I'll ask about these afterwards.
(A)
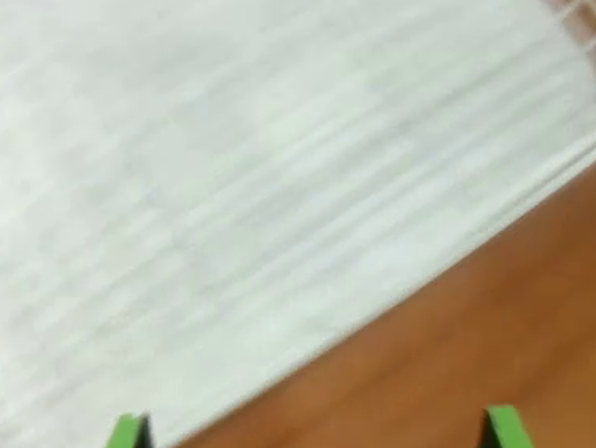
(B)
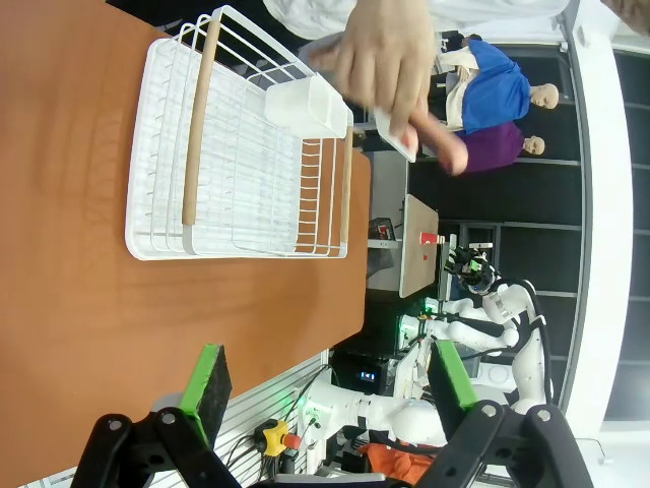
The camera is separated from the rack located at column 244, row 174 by 64.4 cm.
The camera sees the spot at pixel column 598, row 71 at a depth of 354.8 cm.
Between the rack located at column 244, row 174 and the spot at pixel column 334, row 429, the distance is 82.9 cm.
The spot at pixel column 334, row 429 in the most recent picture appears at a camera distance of 105.7 cm.
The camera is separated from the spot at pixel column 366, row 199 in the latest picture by 122.1 cm.
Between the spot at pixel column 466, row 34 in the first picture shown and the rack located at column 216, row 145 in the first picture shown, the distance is 17.4 cm.
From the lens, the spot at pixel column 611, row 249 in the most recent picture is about 366.2 cm away.
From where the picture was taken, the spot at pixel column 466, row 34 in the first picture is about 34.8 cm away.
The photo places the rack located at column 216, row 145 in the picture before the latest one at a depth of 32.8 cm.
